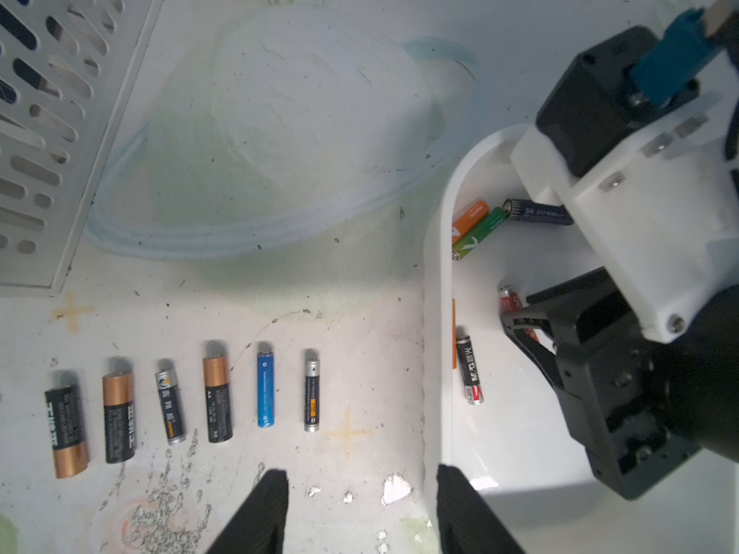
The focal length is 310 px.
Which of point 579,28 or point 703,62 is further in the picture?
point 579,28

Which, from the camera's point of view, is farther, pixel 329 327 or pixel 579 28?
pixel 579 28

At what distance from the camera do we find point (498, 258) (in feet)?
0.708

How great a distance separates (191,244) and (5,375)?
131mm

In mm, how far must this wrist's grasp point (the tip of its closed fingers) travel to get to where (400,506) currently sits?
145

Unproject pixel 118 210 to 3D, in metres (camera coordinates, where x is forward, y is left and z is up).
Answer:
(0.191, 0.156, 0.039)

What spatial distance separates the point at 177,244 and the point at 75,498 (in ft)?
0.520

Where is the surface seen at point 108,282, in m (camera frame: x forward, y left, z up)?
(0.189, 0.162, -0.003)

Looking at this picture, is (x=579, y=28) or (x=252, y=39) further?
(x=579, y=28)

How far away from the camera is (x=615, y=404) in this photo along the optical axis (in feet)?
0.360

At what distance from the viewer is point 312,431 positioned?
193mm

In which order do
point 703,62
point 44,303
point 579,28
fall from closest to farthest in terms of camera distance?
point 703,62 → point 44,303 → point 579,28

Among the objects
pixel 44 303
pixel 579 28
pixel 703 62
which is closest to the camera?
pixel 703 62

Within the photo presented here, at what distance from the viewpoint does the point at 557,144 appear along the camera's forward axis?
0.118 meters

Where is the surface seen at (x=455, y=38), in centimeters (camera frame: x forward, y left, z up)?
(22.1, -5.9, 15.4)

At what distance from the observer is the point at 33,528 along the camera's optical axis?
0.179 metres

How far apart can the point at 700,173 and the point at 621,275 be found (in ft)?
0.122

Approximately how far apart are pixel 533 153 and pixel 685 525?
0.715 feet

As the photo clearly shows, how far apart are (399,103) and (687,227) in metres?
0.169

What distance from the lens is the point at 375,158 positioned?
211 millimetres

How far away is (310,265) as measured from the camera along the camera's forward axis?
8.01 inches

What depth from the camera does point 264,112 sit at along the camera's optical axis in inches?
8.06

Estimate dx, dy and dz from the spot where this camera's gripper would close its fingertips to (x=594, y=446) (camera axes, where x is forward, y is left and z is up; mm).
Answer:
(22, -86, -5)

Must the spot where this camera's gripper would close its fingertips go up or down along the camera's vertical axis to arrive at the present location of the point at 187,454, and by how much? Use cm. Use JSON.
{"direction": "down", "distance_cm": 5.1}

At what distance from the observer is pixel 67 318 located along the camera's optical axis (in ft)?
0.609

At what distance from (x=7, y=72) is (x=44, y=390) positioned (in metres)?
0.161

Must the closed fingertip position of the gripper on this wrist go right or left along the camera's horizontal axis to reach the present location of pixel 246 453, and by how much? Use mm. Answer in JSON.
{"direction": "left", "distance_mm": 77}
